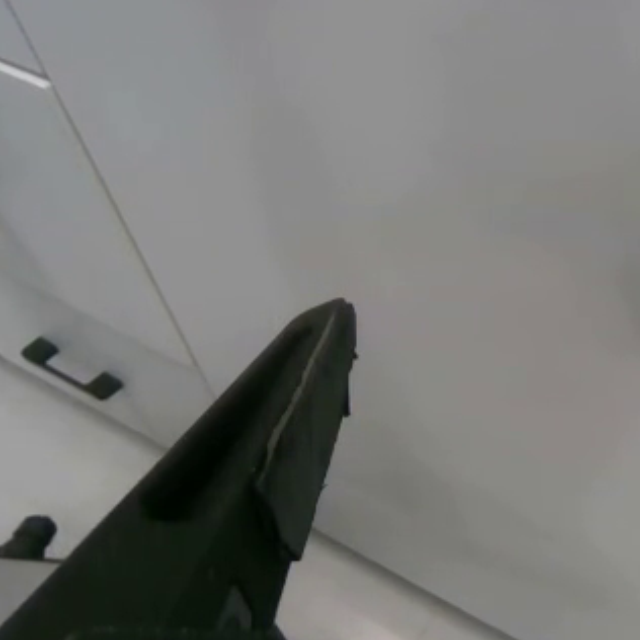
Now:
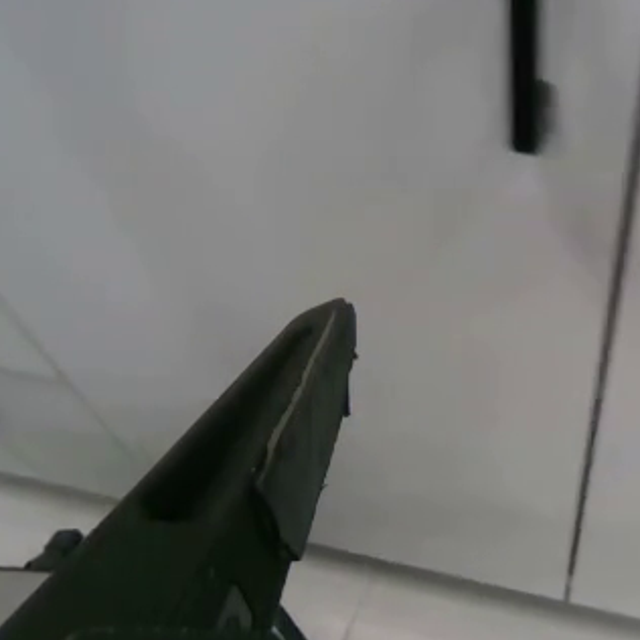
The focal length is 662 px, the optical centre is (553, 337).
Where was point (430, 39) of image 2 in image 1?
out of view
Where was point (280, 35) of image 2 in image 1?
[578, 123]
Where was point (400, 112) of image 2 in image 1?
out of view
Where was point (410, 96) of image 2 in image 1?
out of view
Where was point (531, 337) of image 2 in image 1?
out of view
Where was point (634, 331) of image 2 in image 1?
out of view
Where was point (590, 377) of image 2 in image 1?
out of view
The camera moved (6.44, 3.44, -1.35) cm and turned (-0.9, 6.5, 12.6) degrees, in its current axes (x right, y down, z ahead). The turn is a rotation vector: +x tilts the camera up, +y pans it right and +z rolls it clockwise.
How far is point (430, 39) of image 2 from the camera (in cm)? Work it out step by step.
Match in image 1: out of view, so can't triangulate
Estimated depth ≈ 22.3 cm
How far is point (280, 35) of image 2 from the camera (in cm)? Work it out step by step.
Match in image 1: (578, 123)
Lens distortion: small
Without the rotation = (578, 123) rotated by (0.9, -6.5, -12.6) degrees = (454, 118)
Parallax in x = 454 - 280 = 174 px
Pixels from centre = 454 - 553 = -99 px
Depth = (focal length × move right - pixels from centre × move ahead) / parallax = (662 × 6.44 - (-99) × (-1.35)) / 174 = (4263.28 - 133.65) / 174 = 4129.63 / 174 = 23.7 cm
